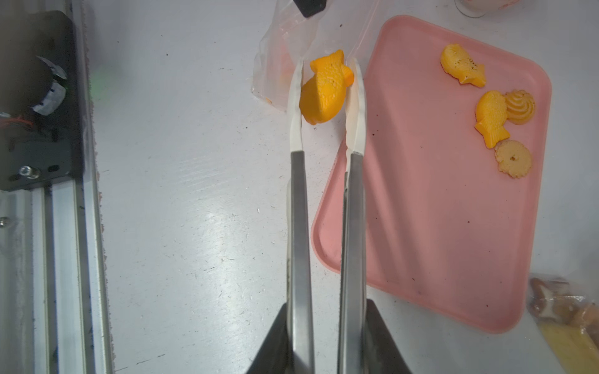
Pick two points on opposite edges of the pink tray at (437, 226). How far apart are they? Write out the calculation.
Actual size ≈ 32.8 cm
Edge pixels: (431, 308), (463, 35)
Size in the image = √((463 − 431)² + (308 − 35)²) = 275 px
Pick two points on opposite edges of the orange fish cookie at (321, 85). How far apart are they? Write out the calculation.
Actual size ≈ 2.8 cm
Edge pixels: (308, 80), (345, 94)
Size in the image = √((345 − 308)² + (94 − 80)²) = 40 px
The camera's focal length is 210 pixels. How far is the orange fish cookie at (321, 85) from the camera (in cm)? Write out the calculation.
Distance from the camera = focal length × actual size ÷ size in the image = 210 × 2.8 ÷ 40 = 14.7 cm
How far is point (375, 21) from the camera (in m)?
0.290
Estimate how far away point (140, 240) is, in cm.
21.6
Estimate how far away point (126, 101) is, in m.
0.248
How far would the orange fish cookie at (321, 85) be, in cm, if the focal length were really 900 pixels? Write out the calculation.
Distance from the camera = focal length × actual size ÷ size in the image = 900 × 2.8 ÷ 40 = 63.0 cm
